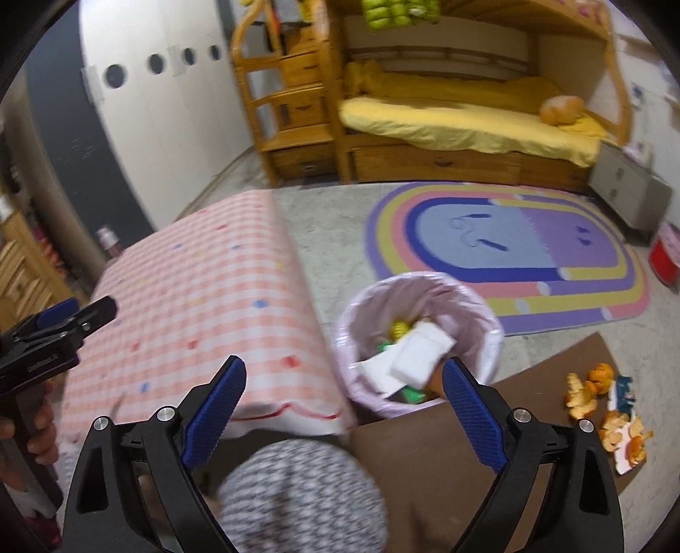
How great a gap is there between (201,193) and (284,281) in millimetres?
1697

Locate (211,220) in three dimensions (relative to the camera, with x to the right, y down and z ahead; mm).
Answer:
(-262, -137, 462)

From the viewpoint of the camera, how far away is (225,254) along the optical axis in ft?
1.219

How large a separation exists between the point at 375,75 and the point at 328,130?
868 mm

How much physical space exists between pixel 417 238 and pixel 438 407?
2.530ft

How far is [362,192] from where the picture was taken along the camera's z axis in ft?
4.159

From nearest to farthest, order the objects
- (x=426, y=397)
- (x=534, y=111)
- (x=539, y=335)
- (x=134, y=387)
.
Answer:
(x=134, y=387) → (x=426, y=397) → (x=539, y=335) → (x=534, y=111)

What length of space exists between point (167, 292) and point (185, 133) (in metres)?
1.649

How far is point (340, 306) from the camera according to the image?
814 millimetres

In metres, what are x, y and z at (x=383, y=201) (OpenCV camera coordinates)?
(0.189, -0.414, 1.180)

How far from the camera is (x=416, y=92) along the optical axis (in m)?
1.577

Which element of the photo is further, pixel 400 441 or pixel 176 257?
pixel 176 257

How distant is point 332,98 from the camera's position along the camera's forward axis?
3.290ft

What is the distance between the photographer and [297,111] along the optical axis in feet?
4.384

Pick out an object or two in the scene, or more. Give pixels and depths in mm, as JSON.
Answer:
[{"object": "bin", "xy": [489, 319], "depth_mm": 386}]

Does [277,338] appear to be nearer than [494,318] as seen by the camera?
Yes

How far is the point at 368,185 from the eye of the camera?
4.293 ft

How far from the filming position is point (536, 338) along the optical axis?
0.613 meters
